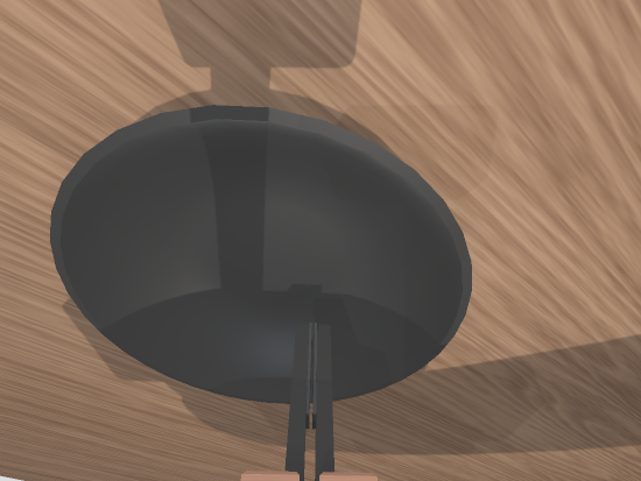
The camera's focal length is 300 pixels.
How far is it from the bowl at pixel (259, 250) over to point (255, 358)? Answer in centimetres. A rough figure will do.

7

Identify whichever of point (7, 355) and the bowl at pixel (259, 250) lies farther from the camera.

point (7, 355)

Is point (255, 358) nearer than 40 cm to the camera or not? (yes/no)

yes

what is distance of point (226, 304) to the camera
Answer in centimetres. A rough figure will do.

16

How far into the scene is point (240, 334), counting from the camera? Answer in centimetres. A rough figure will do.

16

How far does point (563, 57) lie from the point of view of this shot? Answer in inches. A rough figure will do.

4

